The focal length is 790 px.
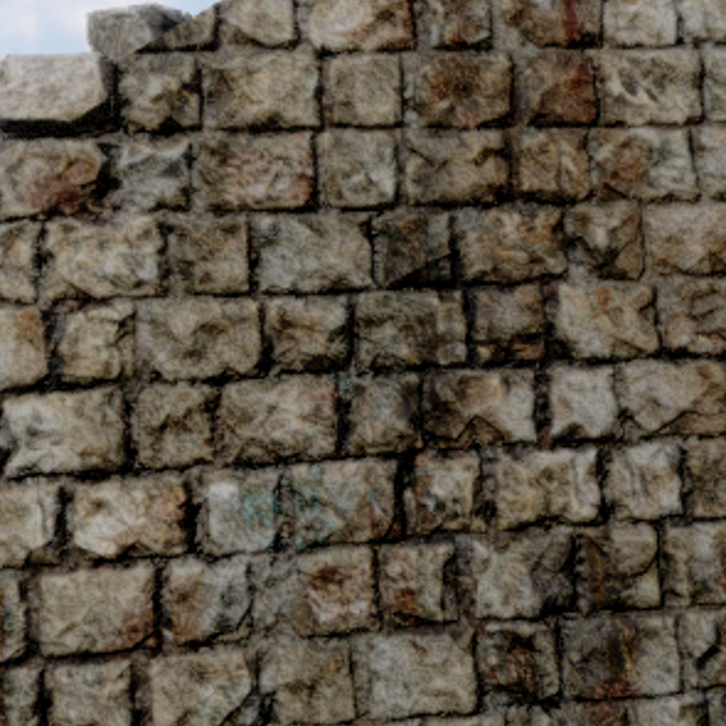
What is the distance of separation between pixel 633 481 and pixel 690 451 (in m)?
0.38

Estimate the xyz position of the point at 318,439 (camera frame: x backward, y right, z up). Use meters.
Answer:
(-4.47, -0.22, -0.42)

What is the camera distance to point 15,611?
445 centimetres

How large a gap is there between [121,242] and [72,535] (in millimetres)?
1608

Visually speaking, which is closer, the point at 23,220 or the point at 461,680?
the point at 461,680

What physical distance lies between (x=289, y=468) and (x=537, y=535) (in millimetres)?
1439

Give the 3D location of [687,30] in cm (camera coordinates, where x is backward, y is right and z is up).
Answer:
(-459, 200, 204)

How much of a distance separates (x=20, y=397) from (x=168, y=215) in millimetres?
1258

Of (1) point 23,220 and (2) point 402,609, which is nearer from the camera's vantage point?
(2) point 402,609

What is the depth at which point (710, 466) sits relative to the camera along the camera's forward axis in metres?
4.32

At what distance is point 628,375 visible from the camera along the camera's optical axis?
14.5ft

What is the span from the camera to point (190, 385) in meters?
4.54

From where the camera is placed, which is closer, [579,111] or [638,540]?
[638,540]

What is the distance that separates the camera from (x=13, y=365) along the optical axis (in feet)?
15.1

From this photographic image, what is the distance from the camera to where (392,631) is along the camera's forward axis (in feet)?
14.3

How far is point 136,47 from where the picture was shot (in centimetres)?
481

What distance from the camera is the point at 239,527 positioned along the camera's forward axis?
14.6ft

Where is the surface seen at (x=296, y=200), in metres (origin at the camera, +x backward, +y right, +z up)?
(-4.62, -0.35, 0.93)

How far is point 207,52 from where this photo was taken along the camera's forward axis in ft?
15.5

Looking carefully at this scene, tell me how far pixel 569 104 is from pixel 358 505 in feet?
8.74

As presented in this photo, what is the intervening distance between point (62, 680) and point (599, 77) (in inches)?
177
